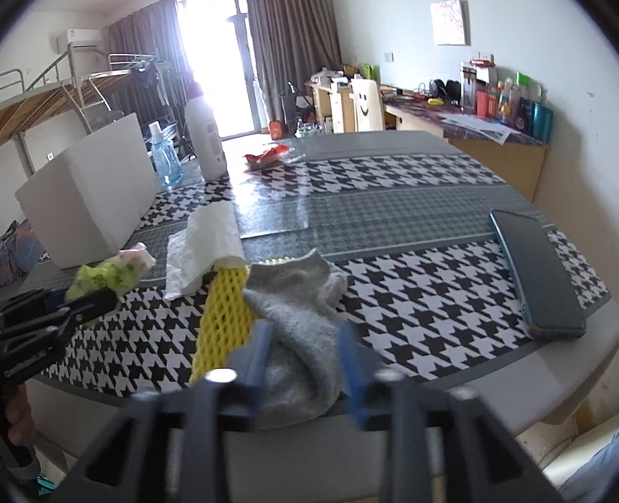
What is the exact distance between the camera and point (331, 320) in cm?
16.1

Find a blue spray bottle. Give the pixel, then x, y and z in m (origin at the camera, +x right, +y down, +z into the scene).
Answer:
[165, 157], at (-0.265, -0.176, 0.394)

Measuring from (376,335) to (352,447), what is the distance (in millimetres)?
75

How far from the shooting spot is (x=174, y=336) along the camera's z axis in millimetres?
170

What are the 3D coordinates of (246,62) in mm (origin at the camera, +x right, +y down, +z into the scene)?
(-896, -2766, 2873)

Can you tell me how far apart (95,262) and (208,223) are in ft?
0.67

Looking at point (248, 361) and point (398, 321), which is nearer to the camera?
point (248, 361)

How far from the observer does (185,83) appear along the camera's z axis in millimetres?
2704

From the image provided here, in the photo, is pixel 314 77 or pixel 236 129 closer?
pixel 314 77

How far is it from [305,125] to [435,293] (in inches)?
109.05

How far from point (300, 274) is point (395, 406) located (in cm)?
12.5

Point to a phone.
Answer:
[537,270]

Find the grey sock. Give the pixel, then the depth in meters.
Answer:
(299,311), 0.156 meters

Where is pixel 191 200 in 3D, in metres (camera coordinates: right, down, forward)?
(-0.176, -0.078, 0.348)

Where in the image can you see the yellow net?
(219, 311)

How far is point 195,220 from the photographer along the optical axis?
0.26m

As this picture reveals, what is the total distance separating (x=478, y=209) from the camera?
257mm

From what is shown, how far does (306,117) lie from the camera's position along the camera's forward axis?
2845mm

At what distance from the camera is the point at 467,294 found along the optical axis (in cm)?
17.1

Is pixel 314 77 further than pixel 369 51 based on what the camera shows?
Yes

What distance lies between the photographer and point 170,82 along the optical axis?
256.7 centimetres
